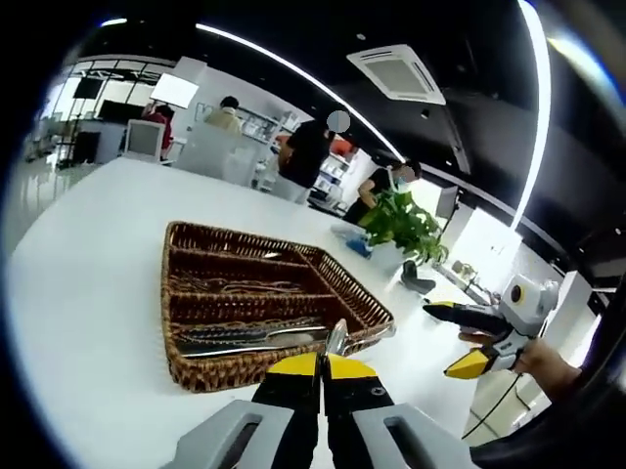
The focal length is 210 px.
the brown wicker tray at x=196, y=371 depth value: 5 inches
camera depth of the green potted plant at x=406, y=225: 28 inches
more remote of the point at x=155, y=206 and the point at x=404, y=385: The point at x=155, y=206
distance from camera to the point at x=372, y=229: 31 inches
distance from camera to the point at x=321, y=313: 13 inches
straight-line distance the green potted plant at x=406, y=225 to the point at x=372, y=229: 5 inches
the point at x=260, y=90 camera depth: 130 inches
